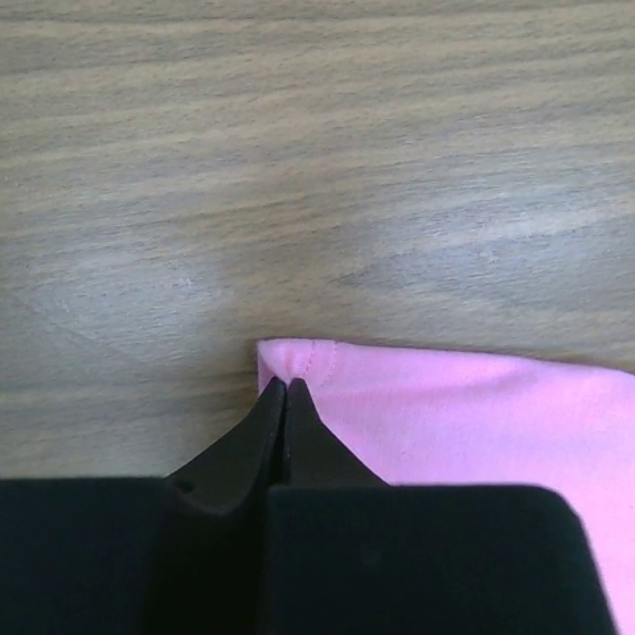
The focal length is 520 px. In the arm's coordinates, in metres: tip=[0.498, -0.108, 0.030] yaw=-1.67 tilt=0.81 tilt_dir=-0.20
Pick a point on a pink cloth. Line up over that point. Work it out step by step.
Pink cloth: pixel (633, 449)
Spot straight below the gripper: (285, 383)
Error right in the image ≈ 0.113 m
Error up in the image ≈ -0.023 m
Image right, in the arm's axes = (cos(yaw), sin(yaw)) = (cos(-1.67), sin(-1.67)) = (-0.099, -0.995)
Image up, in the arm's axes = (-sin(yaw), cos(yaw)) = (0.995, -0.099)
Move = error right · image right + error up · image up = 0.113 · (-0.099, -0.995) + (-0.023) · (0.995, -0.099) = (-0.034, -0.110) m
Goal = tip + move = (0.498, -0.108) + (-0.034, -0.110) = (0.464, -0.218) m
Length of the move = √((-0.034)² + (-0.110)²) = 0.115 m
Already lined up (within 0.02 m)? 0.115 ≥ 0.02, so no
